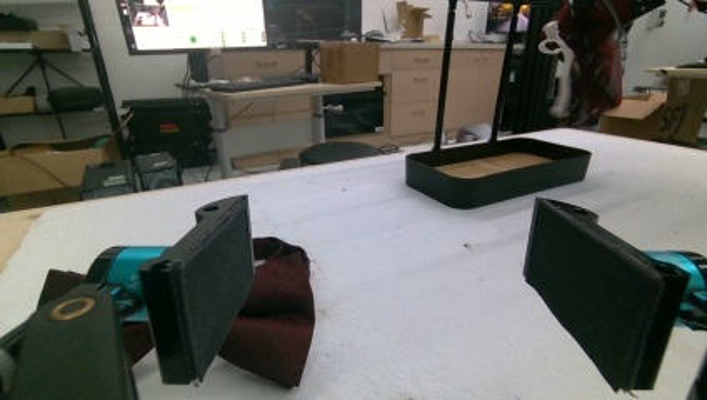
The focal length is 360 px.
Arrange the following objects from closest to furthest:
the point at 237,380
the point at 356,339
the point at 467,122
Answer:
1. the point at 237,380
2. the point at 356,339
3. the point at 467,122

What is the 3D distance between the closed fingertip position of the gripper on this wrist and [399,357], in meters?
0.090

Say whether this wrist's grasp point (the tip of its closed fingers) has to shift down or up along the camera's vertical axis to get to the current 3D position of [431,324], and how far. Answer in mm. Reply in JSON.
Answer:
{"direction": "down", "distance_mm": 59}

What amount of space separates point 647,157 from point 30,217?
0.720 m

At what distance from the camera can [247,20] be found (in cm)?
161.9

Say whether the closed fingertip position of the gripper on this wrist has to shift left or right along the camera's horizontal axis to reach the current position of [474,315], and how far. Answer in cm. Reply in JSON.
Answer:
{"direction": "right", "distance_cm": 5.7}

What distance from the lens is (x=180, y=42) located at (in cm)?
146.7

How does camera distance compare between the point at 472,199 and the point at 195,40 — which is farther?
the point at 195,40

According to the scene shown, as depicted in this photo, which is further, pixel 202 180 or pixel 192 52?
pixel 202 180

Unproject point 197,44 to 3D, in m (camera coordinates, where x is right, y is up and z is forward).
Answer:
(-0.658, 0.656, 1.515)

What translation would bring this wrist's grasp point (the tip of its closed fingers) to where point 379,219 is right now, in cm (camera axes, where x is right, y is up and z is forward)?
(1.3, -0.9, 20.2)

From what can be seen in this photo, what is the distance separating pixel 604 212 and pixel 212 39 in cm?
164.0

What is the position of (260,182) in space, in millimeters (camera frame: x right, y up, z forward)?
(-105, 20, 409)

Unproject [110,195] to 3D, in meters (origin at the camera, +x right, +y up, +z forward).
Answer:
(-0.855, 0.014, 1.265)

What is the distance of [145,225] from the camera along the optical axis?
12.23 inches

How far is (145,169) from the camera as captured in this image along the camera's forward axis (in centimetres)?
150.8

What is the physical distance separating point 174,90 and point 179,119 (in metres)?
0.439

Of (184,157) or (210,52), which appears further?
(184,157)

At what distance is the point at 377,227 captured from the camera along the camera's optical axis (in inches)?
11.87

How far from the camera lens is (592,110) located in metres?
0.430

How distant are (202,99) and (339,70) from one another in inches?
47.06

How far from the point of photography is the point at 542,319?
0.195 m

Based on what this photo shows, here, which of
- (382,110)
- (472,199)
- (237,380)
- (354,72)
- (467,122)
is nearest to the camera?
(237,380)

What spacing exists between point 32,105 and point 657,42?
5188 millimetres

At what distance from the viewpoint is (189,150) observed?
2.477 m

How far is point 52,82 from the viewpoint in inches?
94.89

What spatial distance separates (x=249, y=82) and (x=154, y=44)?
0.380m
